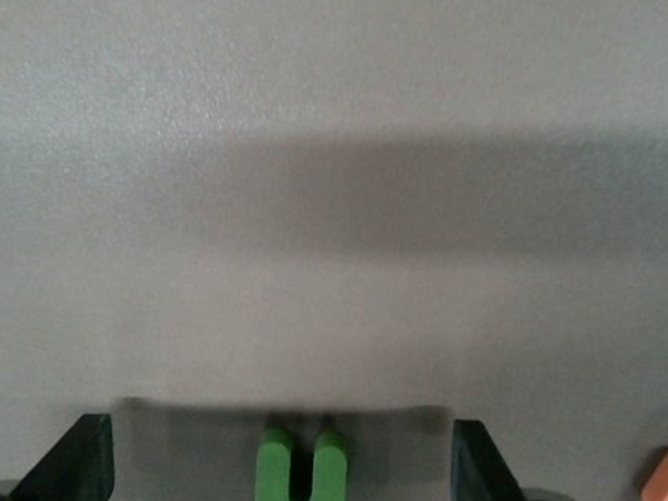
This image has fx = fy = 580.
The estimated depth of the point at (158,446) from the camera is 15.7 centimetres.
In camera coordinates, the point at (111,254) has a depth of 14.9 centimetres.
The depth of the point at (577,452) is 15.5 centimetres.
